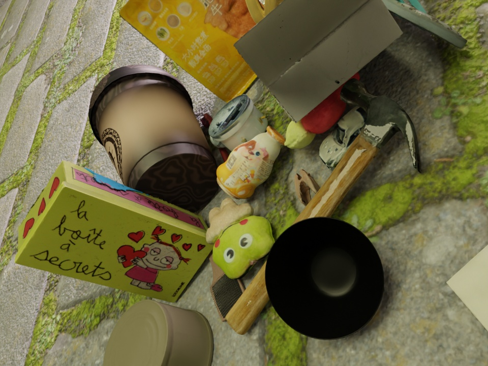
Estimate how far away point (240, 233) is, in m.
0.604
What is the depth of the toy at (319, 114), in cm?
61.2
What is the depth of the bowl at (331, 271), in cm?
49.6
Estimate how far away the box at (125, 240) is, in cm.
62.4
